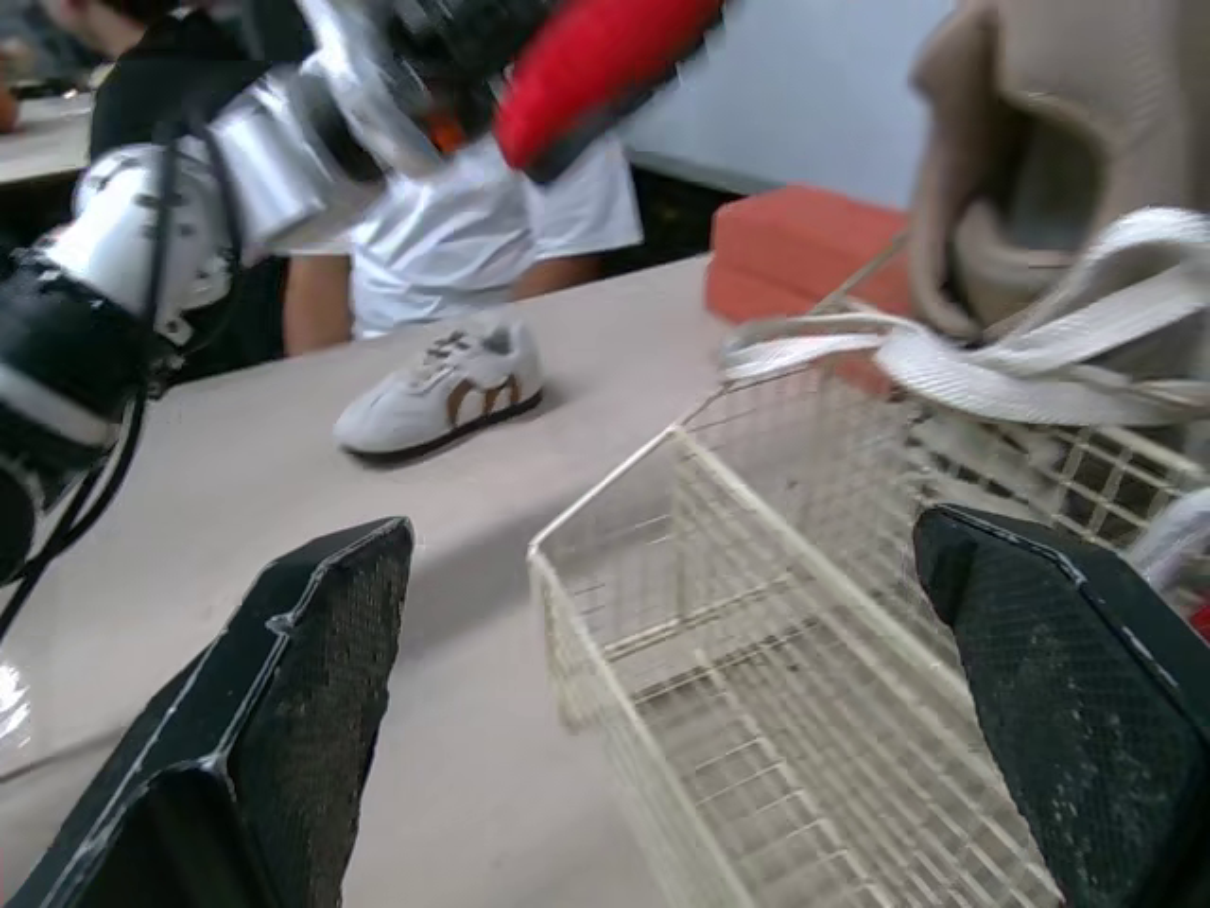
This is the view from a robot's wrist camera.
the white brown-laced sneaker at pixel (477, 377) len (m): 0.151
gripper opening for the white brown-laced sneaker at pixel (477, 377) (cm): 6.0
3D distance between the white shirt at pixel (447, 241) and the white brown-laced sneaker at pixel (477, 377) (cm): 48.4
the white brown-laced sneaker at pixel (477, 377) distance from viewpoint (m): 0.510
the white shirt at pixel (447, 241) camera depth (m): 0.927
